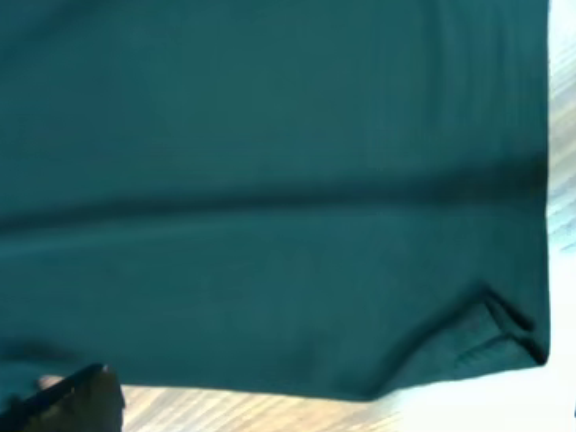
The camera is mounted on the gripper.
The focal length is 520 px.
Q: What's the distance to the spot at [356, 301] from the camera position?
(A) 15.0 centimetres
(B) 31.2 centimetres
A: B
Q: does the spot at [492, 253] sit further than 10 centimetres away from the lens
(A) No
(B) Yes
A: B
Q: Can you tell how far the spot at [225, 157] is from the camera?
(A) 19.3 centimetres
(B) 31.8 centimetres
(C) 11.8 centimetres
A: B
